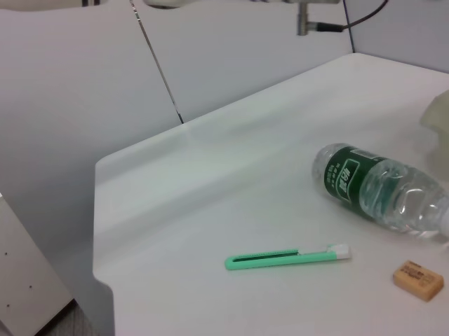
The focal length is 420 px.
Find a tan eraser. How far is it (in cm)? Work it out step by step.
Position in the image: (419, 279)
Opposite edges: (411, 293), (424, 267)
Size in pixels = √((424 − 411)² + (293 − 267)²) = 29 px
Physical size ≈ 2.4 cm
Distance from the camera = focal length × physical size ÷ size in pixels = 420 × 2.4 ÷ 29 = 34.8 cm
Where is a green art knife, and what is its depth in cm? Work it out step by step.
Position in the image: (287, 258)
Opposite edges: (224, 264), (349, 251)
Size in pixels = √((349 − 224)² + (264 − 251)²) = 126 px
Physical size ≈ 12.7 cm
Distance from the camera = focal length × physical size ÷ size in pixels = 420 × 12.7 ÷ 126 = 42.3 cm
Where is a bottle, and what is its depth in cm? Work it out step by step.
Position in the image: (379, 192)
Opposite edges: (373, 221), (395, 160)
Size in pixels = √((395 − 373)² + (221 − 160)²) = 65 px
Physical size ≈ 6.3 cm
Distance from the camera = focal length × physical size ÷ size in pixels = 420 × 6.3 ÷ 65 = 40.7 cm
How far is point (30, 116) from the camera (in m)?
0.810
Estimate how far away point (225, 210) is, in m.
0.541
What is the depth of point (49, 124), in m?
0.826
